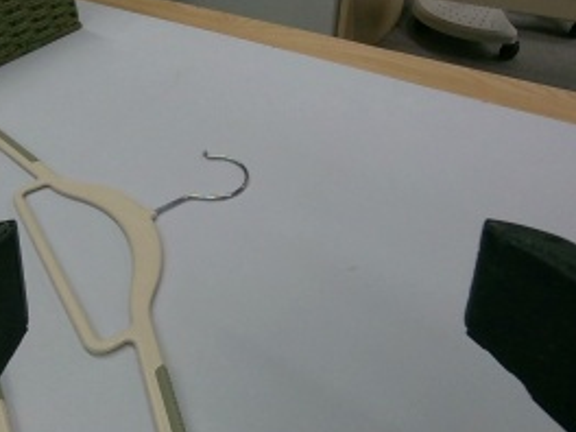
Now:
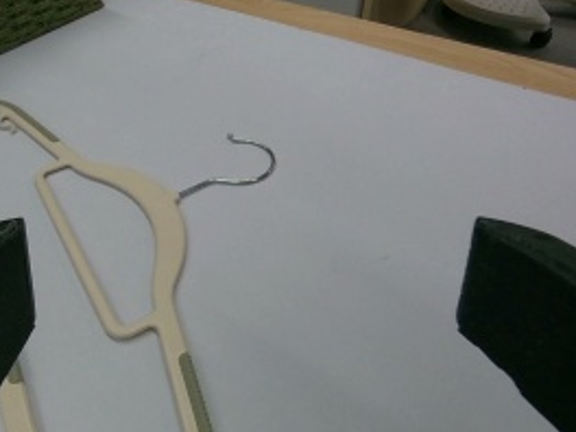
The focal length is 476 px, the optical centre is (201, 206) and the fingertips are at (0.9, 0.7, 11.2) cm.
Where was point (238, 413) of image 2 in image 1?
[214, 422]
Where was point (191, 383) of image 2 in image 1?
[167, 395]
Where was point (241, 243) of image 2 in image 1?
[216, 257]
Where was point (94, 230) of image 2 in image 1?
[73, 247]
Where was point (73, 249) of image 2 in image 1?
[52, 267]
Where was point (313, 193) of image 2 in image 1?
[285, 206]
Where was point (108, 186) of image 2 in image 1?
[85, 204]
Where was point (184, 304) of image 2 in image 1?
[161, 318]
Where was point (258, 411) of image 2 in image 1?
[233, 420]
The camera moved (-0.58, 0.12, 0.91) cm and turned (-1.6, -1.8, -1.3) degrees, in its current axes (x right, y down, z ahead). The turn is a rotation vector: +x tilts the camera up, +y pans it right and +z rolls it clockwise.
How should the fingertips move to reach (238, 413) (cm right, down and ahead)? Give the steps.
In image 1: (214, 422)
Lens distortion: small
Without the rotation = (214, 422) rotated by (1.6, 1.8, 1.3) degrees = (224, 407)
Disparity in x = 224 - 238 = -14 px
Pixels from centre = 224 - 201 = 23 px
Depth = (focal length * move right - pixels from centre * move ahead) / disparity = (476 * (-0.58) - 23 * 0.91) / (-14) = (-276.08 - 20.93) / (-14) = -297.01 / (-14) = 21.2 cm
Right of the camera = (x - centre x) * depth / focal length = (238 - 201) * 21.2 / 476 = 1.6 cm
Down from the camera = (y - centre y) * depth / focal length = (413 - 206) * 21.2 / 476 = 9.2 cm
From the fingertips = (right, down, depth) - fingertips = (1.6, 9.2, 21.2) - (0.9, 0.7, 11.2) = (0.7, 8.5, 10.0) cm
Between the fingers? no
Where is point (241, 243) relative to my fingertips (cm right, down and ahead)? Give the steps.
In image 1: (216, 257)
Lens distortion: small
Without the rotation = (216, 257) rotated by (1.6, 1.8, 1.3) degrees = (230, 244)
Disparity in x = 230 - 241 = -11 px
Pixels from centre = 230 - 201 = 29 px
Depth = (focal length * move right - pixels from centre * move ahead) / disparity = (476 * (-0.58) - 29 * 0.91) / (-11) = (-276.08 - 26.39) / (-11) = -302.47 / (-11) = 27.5 cm
Right of the camera = (x - centre x) * depth / focal length = (241 - 201) * 27.5 / 476 = 2.3 cm
Down from the camera = (y - centre y) * depth / focal length = (243 - 206) * 27.5 / 476 = 2.1 cm
From the fingertips = (right, down, depth) - fingertips = (2.3, 2.1, 27.5) - (0.9, 0.7, 11.2) = (1.4, 1.4, 16.3) cm
Between the fingers? no
